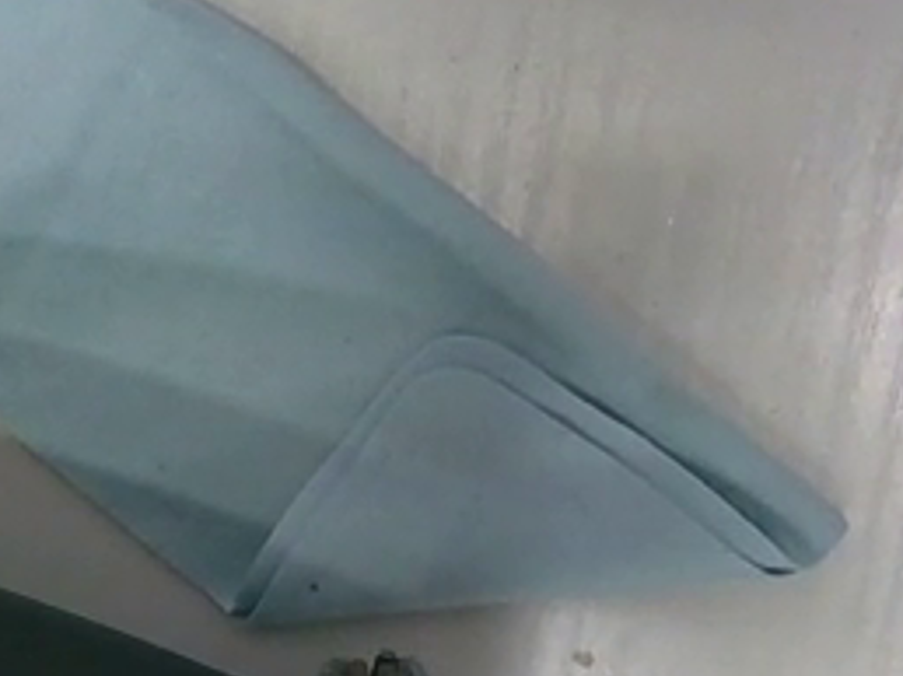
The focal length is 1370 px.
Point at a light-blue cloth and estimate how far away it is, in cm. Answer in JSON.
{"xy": [106, 208], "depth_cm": 18.5}
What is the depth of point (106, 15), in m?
0.179
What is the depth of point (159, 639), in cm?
20.4
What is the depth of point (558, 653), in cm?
19.0
